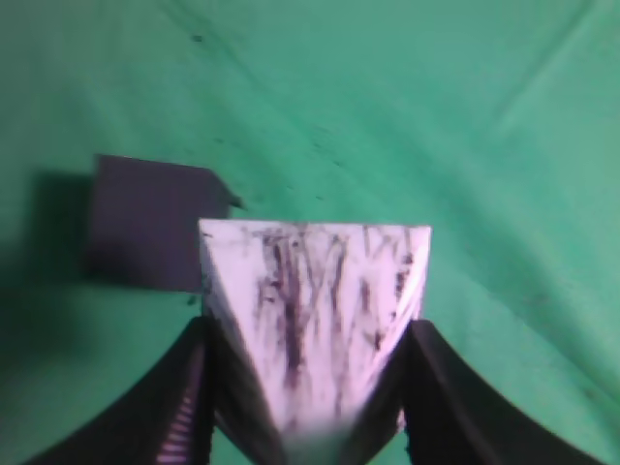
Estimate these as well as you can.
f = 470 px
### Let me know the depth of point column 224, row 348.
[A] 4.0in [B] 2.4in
A

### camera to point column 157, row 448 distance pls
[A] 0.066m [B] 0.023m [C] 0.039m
A

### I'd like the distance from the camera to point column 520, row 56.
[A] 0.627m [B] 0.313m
B

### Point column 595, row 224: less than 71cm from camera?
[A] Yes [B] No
A

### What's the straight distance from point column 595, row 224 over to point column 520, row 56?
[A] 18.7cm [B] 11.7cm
B

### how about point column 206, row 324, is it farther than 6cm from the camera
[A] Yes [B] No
A

